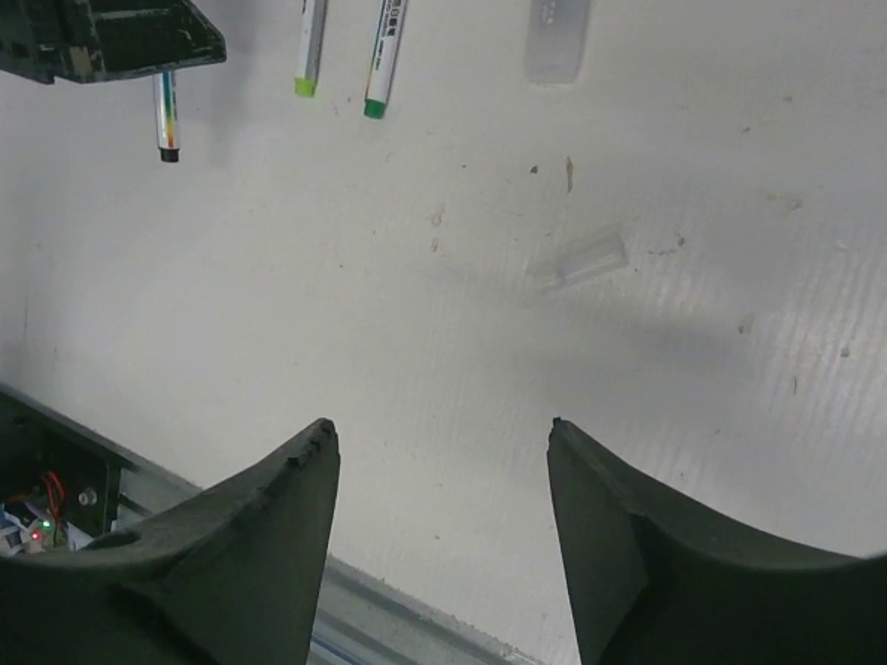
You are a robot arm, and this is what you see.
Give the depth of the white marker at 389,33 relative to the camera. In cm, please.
Around 27.8 cm
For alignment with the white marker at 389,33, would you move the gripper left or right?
Left
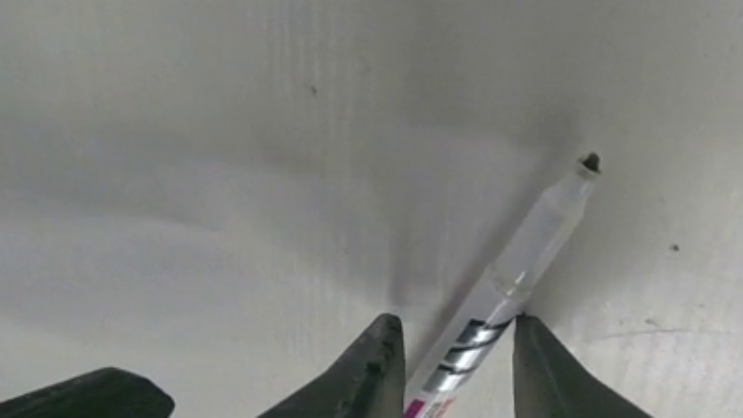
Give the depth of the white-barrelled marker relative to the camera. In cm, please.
Around 14.5 cm
